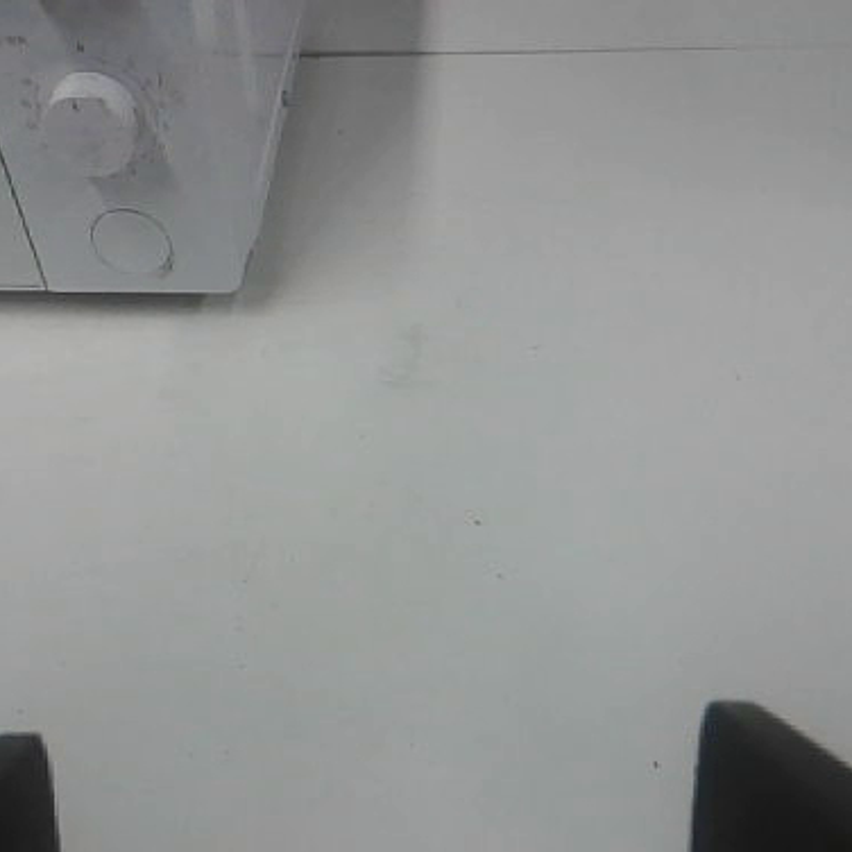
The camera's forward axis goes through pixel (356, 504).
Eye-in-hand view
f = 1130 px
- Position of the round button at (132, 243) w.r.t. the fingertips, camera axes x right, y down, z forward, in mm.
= (-101, -148, 390)
